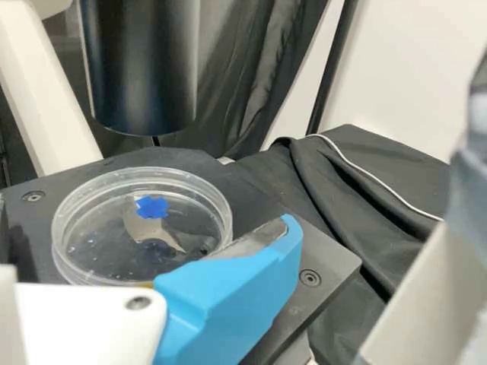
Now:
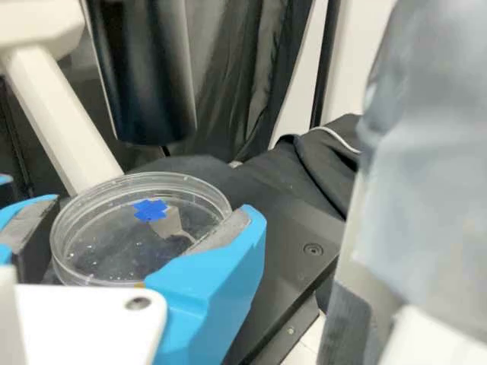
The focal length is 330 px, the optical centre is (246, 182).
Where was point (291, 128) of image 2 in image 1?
[287, 131]
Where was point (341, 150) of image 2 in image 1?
[337, 160]
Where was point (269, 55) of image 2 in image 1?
[275, 53]
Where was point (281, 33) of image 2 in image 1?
[290, 32]
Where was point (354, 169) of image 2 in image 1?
[348, 183]
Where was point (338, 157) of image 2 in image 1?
[333, 167]
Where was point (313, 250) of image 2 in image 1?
[310, 278]
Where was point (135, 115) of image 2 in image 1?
[120, 96]
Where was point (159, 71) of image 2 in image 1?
[157, 46]
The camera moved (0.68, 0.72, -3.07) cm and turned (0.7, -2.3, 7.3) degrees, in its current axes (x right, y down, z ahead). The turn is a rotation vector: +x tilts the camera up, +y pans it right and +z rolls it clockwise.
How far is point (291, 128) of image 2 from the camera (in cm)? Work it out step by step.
Match in image 1: (287, 131)
Lens distortion: small
With the camera's turn undone = (287, 131) rotated by (-0.7, 2.3, -7.3) degrees = (294, 129)
Disparity in x = 294 - 291 = 3 px, too small to triangulate
Depth ≈ 133.1 cm
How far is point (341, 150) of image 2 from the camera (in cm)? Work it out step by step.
Match in image 1: (337, 160)
Lens distortion: small
With the camera's turn undone = (337, 160) rotated by (-0.7, 2.3, -7.3) degrees = (348, 151)
Disparity in x = 348 - 341 = 7 px, too small to triangulate
Depth ≈ 80.0 cm
